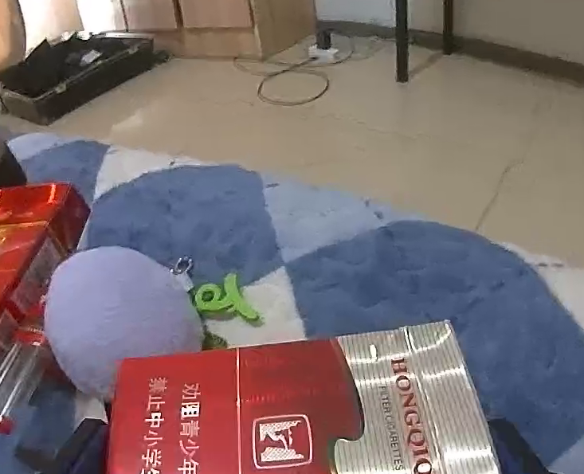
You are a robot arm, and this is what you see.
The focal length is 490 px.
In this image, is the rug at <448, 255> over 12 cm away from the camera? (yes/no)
yes
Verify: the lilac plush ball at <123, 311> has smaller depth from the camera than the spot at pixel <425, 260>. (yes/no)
yes
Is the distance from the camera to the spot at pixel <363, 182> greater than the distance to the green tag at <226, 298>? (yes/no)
yes
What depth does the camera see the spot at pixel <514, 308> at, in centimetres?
approximately 17.4 cm
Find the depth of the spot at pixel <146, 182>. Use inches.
approximately 11.0 in
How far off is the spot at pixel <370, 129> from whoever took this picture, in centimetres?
approximately 136.8 cm
